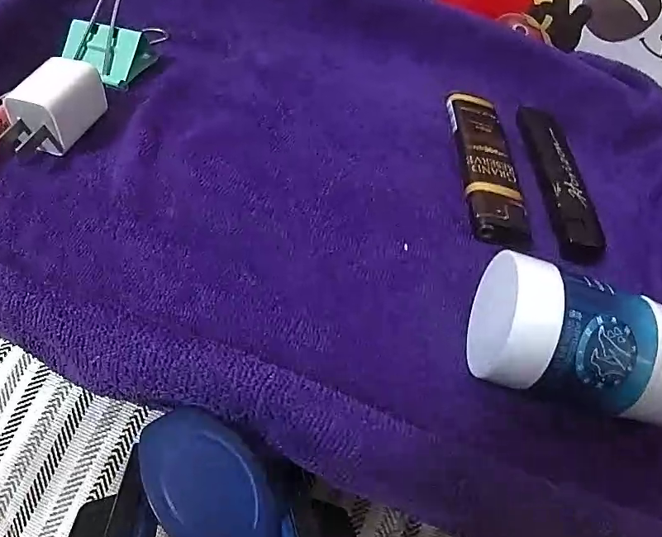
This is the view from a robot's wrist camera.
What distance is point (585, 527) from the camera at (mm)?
Approximately 92 mm.
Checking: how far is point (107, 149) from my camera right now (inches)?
Approximately 6.7 in.
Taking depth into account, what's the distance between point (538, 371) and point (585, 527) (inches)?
Approximately 1.6 in.
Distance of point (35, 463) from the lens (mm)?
Approximately 109 mm.
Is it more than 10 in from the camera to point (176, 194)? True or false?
False.
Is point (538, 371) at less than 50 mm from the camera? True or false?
False.
